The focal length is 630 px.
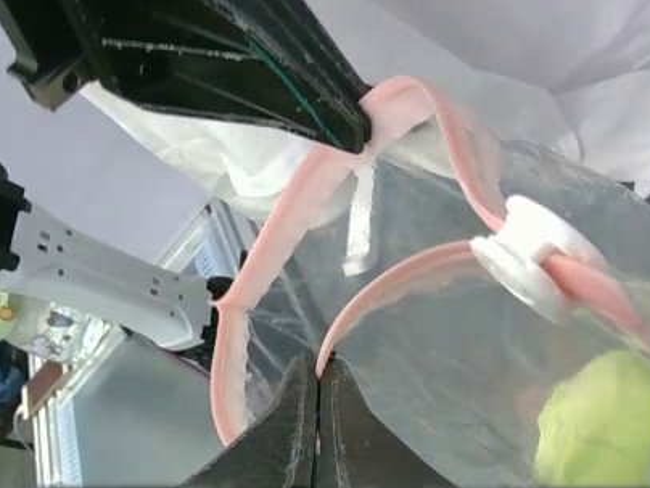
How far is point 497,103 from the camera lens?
476 mm

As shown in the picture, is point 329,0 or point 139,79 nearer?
point 139,79

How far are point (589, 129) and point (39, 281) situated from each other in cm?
45.5

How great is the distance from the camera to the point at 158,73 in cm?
19.9

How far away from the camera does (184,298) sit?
0.574m

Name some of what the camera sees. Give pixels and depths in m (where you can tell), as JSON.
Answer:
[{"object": "strip", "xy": [396, 277]}, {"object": "white slider", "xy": [531, 256], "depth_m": 0.147}]

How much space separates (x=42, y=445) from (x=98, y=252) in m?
0.669

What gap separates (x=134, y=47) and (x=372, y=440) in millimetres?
148

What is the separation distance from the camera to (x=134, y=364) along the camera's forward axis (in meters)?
0.925

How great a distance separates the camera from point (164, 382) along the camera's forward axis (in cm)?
85.5

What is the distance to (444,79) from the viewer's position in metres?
0.441

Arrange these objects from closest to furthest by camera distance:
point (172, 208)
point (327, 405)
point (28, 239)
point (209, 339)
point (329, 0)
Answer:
point (327, 405)
point (329, 0)
point (28, 239)
point (209, 339)
point (172, 208)

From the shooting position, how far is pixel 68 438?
978 millimetres

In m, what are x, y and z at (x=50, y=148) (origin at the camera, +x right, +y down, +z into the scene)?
(-0.342, -0.118, 0.793)

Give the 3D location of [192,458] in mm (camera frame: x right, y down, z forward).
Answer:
(-163, 263, 758)

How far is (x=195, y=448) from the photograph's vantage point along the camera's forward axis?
0.762 meters

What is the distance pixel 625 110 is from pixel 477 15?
0.466 ft

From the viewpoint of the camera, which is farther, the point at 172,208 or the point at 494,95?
the point at 172,208
